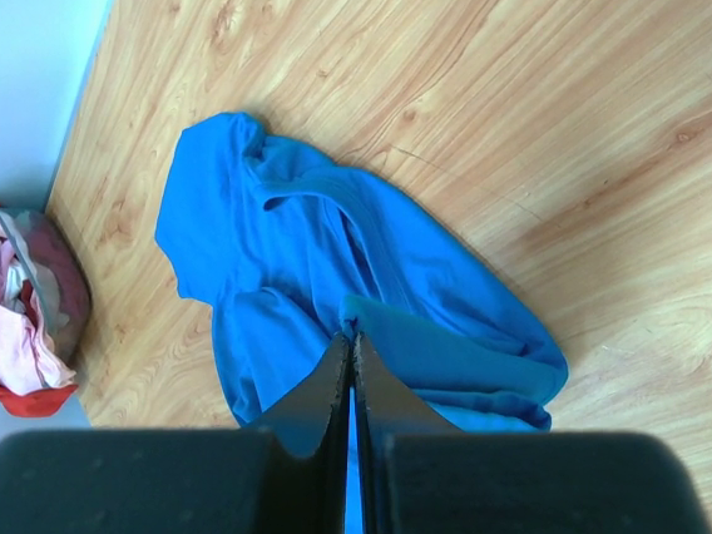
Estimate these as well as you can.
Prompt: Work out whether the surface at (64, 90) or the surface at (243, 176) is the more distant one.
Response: Comparing the surface at (64, 90) with the surface at (243, 176), the object at greater depth is the surface at (64, 90).

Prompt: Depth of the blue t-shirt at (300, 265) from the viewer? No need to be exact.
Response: The camera sees the blue t-shirt at (300, 265) at a depth of 407 mm.

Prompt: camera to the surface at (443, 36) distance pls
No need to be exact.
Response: Seen from the camera, the surface at (443, 36) lies at a depth of 299 mm.

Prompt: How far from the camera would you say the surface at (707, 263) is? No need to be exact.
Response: The depth at the surface at (707, 263) is 240 mm.

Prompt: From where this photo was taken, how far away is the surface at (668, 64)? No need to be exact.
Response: In this image, the depth of the surface at (668, 64) is roughly 232 mm.

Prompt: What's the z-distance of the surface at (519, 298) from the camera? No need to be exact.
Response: The surface at (519, 298) sits 307 mm from the camera.

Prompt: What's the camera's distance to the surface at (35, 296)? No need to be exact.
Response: The distance from the camera to the surface at (35, 296) is 654 mm.

